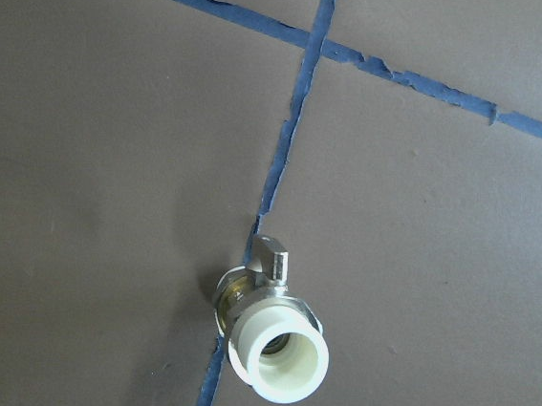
Question: Depth to the surface at (303, 44), please. In mm, please. Digits only.
Answer: 260

Question: I need to know which of the surface at (531, 405) and the surface at (77, 351) is farther from the camera.
Answer: surface at (531, 405)

Question: 600 millimetres — is the surface at (357, 332) closer than that to the camera?
Answer: Yes

Question: Of the surface at (497, 363) and the surface at (165, 277), which lies nearer to the camera?
Answer: surface at (165, 277)

Question: In this picture, how far from the camera is the surface at (336, 250)? In mm, please. Digits only.
Answer: 274

